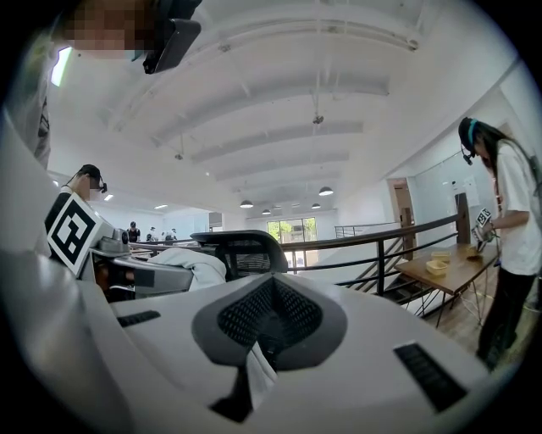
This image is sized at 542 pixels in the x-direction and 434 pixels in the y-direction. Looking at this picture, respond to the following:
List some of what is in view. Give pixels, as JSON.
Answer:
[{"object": "person", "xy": [512, 230]}]

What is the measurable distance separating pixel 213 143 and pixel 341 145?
410.8cm

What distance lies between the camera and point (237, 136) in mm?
3270

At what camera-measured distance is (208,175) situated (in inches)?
198.79

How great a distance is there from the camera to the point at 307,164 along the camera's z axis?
4726 millimetres

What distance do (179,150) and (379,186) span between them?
21.008 ft

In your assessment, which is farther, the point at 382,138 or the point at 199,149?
the point at 199,149

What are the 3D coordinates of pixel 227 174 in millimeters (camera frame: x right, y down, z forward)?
(-1994, -1790, 5245)

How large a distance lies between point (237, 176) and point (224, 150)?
150.5cm

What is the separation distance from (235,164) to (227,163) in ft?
1.116

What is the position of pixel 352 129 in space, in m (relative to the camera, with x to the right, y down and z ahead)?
(2.257, -2.449, 2.891)

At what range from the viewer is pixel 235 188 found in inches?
246.51

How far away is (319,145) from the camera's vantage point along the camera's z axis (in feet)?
12.266

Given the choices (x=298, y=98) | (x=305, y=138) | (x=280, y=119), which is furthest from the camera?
(x=305, y=138)

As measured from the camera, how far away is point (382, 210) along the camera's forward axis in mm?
3483

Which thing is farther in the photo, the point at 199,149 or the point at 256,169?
the point at 256,169

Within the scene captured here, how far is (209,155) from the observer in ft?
12.570

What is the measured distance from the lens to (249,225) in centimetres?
837.5
